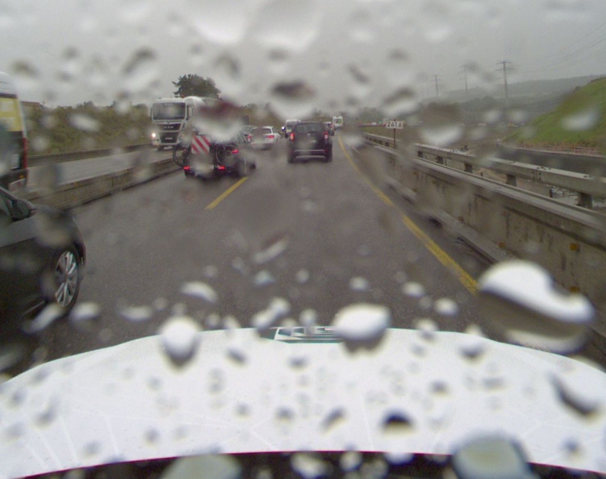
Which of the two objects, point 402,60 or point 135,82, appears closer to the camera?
point 135,82

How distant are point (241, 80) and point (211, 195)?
3777 mm

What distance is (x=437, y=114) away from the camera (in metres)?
16.2

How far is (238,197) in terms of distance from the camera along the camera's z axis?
1449cm

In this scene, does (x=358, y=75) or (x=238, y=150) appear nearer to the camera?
(x=238, y=150)

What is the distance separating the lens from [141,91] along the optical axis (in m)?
13.6

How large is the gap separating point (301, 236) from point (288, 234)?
210 mm

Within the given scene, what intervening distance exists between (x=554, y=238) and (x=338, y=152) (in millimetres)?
12715

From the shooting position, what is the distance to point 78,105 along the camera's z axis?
53714mm

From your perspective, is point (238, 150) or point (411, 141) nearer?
point (238, 150)

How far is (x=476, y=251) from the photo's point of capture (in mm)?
6365

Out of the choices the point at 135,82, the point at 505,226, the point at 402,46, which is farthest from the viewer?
the point at 402,46

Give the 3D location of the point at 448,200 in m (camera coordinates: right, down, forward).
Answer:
(2.06, -0.55, 7.79)

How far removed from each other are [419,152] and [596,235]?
13.1 meters

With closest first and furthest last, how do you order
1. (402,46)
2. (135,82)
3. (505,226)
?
(505,226) < (135,82) < (402,46)

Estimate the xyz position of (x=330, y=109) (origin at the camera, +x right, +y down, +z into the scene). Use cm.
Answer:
(85, -400, 1664)

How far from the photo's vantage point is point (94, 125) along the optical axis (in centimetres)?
5092

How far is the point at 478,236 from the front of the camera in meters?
6.42

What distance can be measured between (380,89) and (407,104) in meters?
0.96

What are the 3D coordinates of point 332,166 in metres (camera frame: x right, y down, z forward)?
(0.90, -2.24, 16.83)

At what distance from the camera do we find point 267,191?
1245 cm

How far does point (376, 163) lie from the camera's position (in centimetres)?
1582

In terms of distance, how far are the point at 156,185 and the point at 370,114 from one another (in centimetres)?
687
